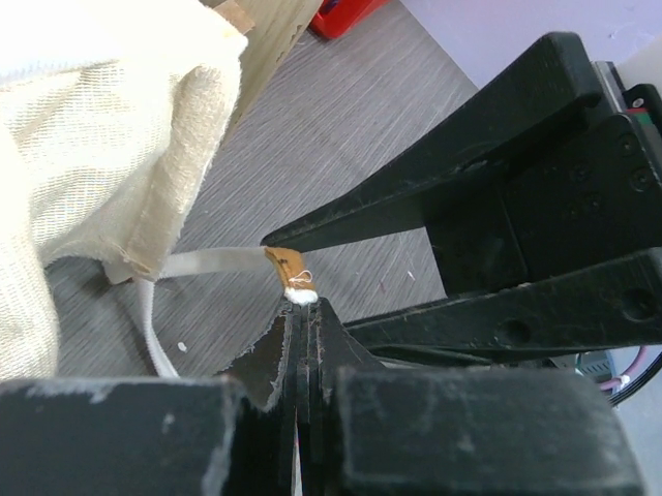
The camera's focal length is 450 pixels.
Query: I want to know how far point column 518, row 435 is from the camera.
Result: Estimated at 32 mm.
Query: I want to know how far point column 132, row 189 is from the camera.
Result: Estimated at 143 mm.
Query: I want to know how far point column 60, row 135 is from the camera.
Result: Estimated at 96 mm.
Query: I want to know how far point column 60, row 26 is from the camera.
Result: Estimated at 88 mm.
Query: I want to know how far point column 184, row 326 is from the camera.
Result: Estimated at 225 mm.
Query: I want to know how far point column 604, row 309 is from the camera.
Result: Estimated at 113 mm.
